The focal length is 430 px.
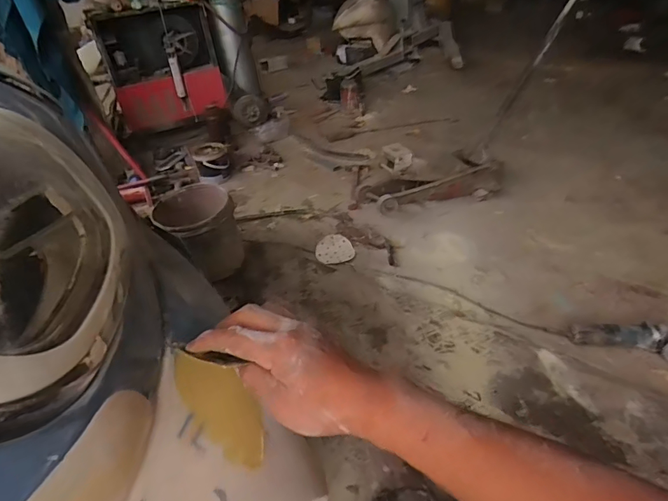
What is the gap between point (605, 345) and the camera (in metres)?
1.144

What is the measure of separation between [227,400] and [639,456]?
0.988 m

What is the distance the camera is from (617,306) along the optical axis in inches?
49.98

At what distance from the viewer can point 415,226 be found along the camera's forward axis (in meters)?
1.730

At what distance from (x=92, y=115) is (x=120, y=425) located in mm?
2190

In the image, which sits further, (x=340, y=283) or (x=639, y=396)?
(x=340, y=283)

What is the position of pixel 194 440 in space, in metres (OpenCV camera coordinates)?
(-0.105, 0.145, 0.326)

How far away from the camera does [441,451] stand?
0.325m

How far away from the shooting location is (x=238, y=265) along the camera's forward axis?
1537 millimetres

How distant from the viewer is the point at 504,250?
4.858 ft

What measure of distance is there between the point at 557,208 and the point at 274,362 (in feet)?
4.873

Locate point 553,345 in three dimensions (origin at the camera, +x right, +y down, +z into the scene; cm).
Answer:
(60.8, 26.4, 119.1)

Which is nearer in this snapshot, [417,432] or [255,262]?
[417,432]

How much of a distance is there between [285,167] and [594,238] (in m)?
1.448

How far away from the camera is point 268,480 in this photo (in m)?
0.373

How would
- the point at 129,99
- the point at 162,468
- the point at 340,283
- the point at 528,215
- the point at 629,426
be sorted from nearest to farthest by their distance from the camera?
the point at 162,468 < the point at 629,426 < the point at 340,283 < the point at 528,215 < the point at 129,99

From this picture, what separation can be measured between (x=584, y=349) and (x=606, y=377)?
0.123 metres

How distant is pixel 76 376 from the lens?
25.7cm

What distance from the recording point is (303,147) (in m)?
2.434

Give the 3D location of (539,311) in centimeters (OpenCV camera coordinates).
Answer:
(60.6, 18.1, 126.9)

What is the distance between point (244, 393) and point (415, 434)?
0.149 meters

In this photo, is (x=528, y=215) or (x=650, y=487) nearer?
(x=650, y=487)

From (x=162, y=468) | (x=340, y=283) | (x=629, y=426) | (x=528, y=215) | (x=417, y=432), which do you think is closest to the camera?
(x=162, y=468)
